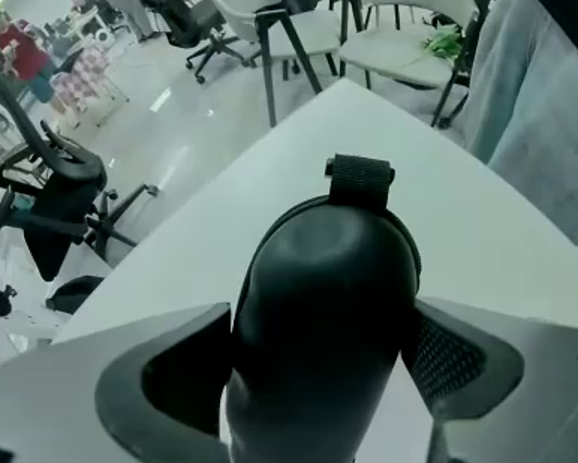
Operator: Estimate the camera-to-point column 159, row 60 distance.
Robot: ~189 centimeters
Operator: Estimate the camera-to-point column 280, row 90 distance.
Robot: ~129 centimeters
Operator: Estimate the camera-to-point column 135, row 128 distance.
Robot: ~155 centimeters
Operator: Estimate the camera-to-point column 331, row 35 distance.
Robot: ~75 centimeters
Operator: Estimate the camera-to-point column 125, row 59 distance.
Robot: ~222 centimeters
